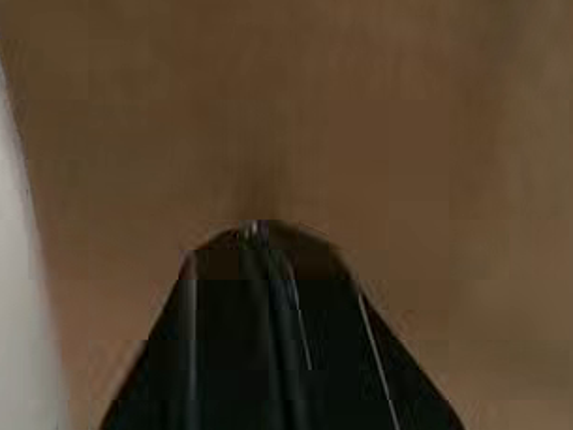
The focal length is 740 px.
The point at (248, 254) is how far from the brown paper wall at (397, 21)? In millimeters, please. Number only.
30
If I'm looking through this camera, how far away is the brown paper wall at (397, 21)? In millimeters, please. Number only.
81
What's the distance to the point at (171, 333) from the camera position? In millimeters, please. Number only.
70
Can you tell if the point at (94, 222) is more than 42 millimetres away from the camera? (yes/no)
Yes.
